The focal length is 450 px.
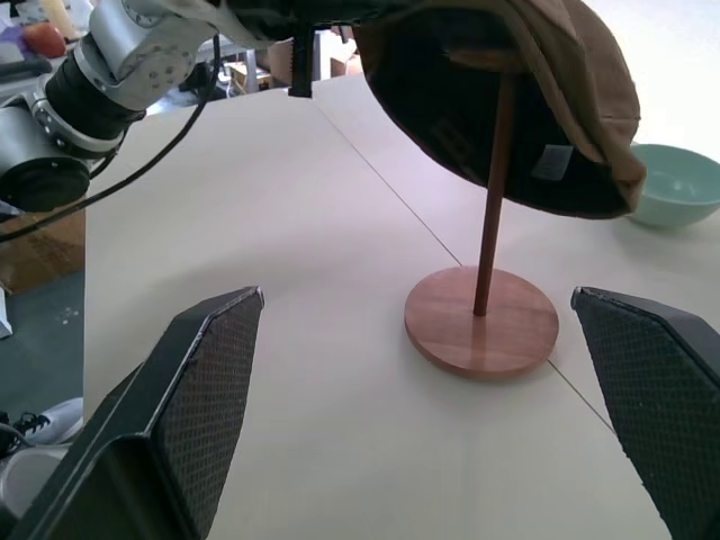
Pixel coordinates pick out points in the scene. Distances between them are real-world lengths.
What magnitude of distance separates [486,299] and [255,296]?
316 millimetres

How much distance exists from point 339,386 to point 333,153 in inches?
15.47

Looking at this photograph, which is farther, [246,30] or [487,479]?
[487,479]

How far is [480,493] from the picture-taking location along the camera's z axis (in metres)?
0.295

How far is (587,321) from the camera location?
9.9cm

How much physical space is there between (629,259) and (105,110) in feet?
1.623

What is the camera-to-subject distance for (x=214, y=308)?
0.080 meters

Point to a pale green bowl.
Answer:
(674, 185)

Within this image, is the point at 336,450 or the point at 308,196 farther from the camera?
the point at 308,196

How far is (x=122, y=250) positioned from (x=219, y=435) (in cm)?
49.1

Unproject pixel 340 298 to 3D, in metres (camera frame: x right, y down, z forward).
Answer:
(-0.013, 0.028, 0.435)

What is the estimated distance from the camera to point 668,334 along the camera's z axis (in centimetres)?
7.2

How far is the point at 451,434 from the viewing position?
0.327 meters

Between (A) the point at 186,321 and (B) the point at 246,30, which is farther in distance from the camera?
(B) the point at 246,30

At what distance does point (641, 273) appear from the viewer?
0.442m

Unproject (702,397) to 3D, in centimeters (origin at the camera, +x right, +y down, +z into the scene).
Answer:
(5.1, 1.9, 6.5)

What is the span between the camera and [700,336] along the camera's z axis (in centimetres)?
7.0

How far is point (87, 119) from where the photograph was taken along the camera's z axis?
0.314 m
